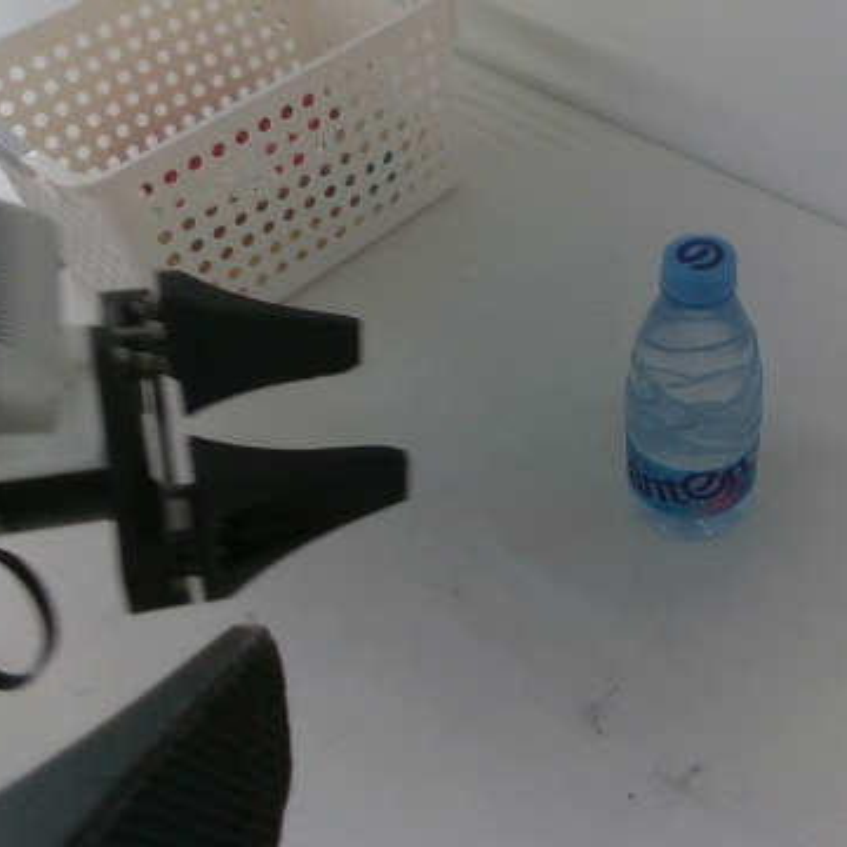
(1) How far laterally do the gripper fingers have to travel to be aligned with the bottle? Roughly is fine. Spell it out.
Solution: right by fifty-three millimetres
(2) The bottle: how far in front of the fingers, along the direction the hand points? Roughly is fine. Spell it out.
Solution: three hundred twenty-nine millimetres
